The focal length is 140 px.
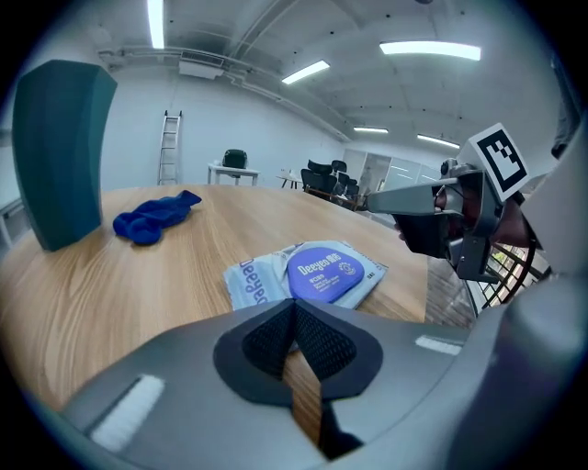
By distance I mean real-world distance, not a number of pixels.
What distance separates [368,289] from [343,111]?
639.4cm

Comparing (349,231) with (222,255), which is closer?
(222,255)

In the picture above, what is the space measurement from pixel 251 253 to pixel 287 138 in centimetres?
467.0

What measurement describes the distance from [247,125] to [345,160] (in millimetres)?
4378

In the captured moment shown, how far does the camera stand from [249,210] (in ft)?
1.18

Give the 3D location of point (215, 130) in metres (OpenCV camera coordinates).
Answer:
(-1.877, -2.425, 2.657)

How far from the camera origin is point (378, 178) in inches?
186.43

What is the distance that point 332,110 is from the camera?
12.605ft

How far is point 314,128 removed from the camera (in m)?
4.22

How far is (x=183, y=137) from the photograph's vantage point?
2.28 m

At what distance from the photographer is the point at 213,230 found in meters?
0.23

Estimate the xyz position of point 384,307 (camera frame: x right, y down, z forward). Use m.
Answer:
(0.118, 0.099, 0.147)

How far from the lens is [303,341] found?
0.281 ft

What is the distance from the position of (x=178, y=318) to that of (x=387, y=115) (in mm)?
6102

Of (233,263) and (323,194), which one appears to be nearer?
(233,263)

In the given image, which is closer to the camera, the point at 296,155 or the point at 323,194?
the point at 323,194

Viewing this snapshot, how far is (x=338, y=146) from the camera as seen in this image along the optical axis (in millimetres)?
5194
